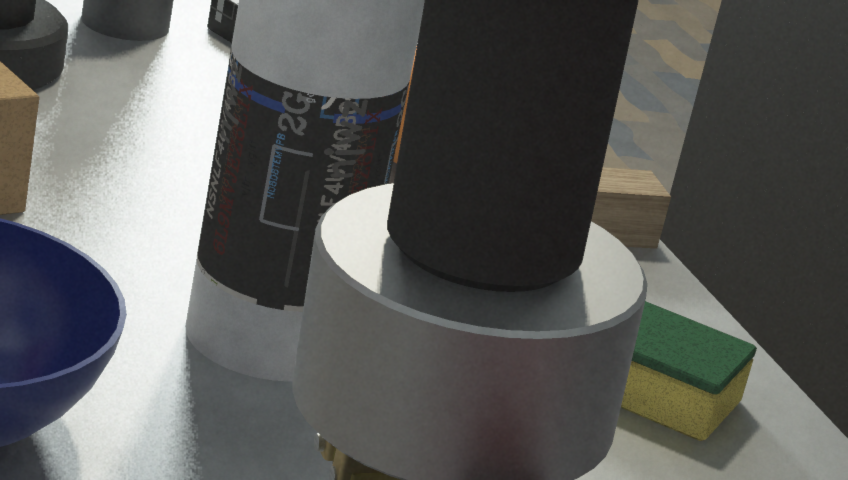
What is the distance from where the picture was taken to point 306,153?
1029 millimetres

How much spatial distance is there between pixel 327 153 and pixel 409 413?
598 mm

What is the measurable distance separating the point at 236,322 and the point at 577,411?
2.099 ft

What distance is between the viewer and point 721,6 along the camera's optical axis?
1738 mm

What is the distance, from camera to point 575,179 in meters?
0.436

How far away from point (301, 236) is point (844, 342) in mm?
649

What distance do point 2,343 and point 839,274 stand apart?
2.446 feet

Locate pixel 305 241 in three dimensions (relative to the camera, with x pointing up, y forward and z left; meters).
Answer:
(-0.001, 1.050, 0.057)

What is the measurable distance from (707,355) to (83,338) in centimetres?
32.4

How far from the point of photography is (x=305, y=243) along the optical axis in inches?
41.36

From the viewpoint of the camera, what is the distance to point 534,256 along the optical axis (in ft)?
1.442

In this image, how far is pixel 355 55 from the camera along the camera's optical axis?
3.314 feet

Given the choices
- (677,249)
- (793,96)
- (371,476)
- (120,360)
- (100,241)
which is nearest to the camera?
(371,476)

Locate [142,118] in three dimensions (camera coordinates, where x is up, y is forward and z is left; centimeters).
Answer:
(7.5, 133.9, 17.3)

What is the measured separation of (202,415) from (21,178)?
0.216m

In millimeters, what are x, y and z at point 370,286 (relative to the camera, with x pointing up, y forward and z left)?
(-9, 437, 11)

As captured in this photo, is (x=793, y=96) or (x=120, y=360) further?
(x=793, y=96)

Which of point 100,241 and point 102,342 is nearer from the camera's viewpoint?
point 102,342

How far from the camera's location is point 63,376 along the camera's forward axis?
929 mm

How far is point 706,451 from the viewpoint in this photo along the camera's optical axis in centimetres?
110.3

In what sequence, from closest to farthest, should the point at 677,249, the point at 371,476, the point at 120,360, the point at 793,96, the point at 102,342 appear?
the point at 371,476 < the point at 102,342 < the point at 120,360 < the point at 793,96 < the point at 677,249

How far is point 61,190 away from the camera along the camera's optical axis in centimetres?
122.8

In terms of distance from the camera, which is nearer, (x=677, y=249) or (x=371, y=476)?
(x=371, y=476)
